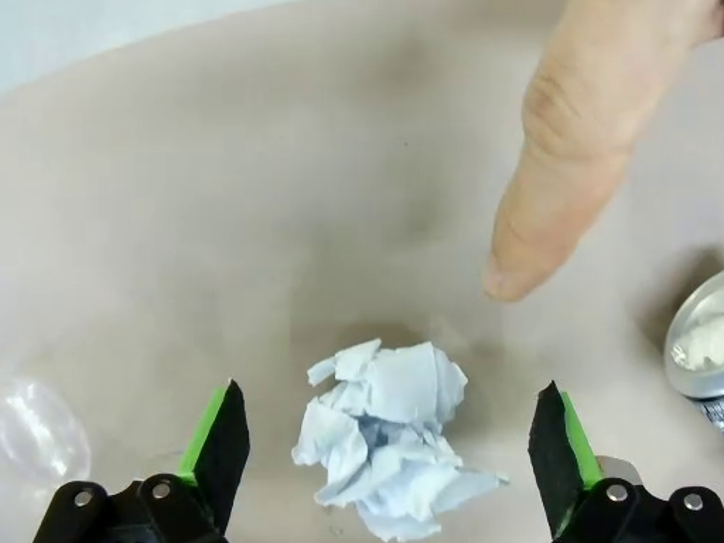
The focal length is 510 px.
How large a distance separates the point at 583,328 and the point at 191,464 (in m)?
0.127

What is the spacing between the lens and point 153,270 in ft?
0.519

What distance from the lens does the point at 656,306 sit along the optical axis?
6.19 inches

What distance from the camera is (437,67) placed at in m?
0.143

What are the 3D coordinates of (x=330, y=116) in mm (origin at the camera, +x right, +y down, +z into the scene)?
(-9, -46, 147)

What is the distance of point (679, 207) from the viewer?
15.0 cm

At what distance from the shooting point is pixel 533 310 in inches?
6.23

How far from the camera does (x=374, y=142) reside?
0.149 m

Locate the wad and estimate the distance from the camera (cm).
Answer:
[389, 443], 14.0 cm

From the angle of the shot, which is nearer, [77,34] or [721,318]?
[721,318]

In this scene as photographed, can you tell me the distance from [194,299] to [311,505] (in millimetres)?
87

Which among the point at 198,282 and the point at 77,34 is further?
the point at 77,34

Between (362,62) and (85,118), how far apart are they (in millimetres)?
93

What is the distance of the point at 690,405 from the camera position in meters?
0.165

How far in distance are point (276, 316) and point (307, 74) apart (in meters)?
0.075

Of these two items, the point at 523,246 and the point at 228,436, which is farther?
the point at 228,436

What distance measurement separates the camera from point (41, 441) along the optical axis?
17.4 centimetres

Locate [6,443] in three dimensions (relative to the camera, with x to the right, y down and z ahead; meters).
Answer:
(-0.154, 0.074, 0.176)
